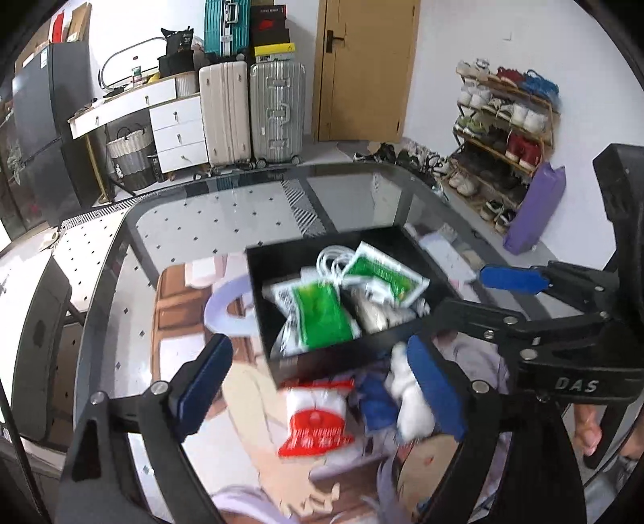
- Please tell me the depth of the red-and-white packet @ (316, 419) as seen from the camera.
- 168 millimetres
- Check: the surface at (491, 302) nearer than 170 millimetres to camera?
- no
- What's the range from the camera to the door @ (362, 69)?
- 1591 millimetres
- If you stretched a string from the shoe rack @ (503, 121) straight to the door @ (362, 69), how long would it be?
- 1297 millimetres
